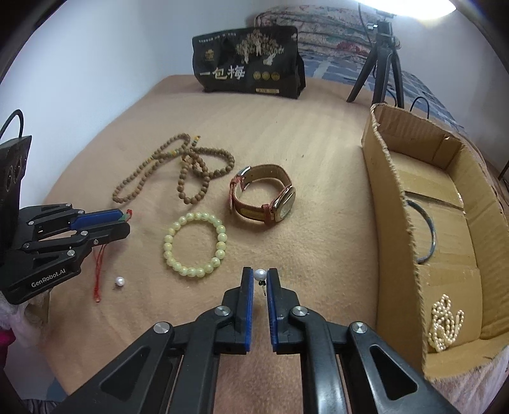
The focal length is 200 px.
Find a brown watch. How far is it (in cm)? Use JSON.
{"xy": [274, 211], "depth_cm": 15.4}
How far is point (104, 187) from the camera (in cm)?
22.6
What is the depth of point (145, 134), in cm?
28.9
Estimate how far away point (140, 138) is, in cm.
28.6
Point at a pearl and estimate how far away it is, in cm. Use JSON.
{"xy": [260, 275], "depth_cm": 12.1}
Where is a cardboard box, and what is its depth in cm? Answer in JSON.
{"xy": [414, 160], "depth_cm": 19.1}
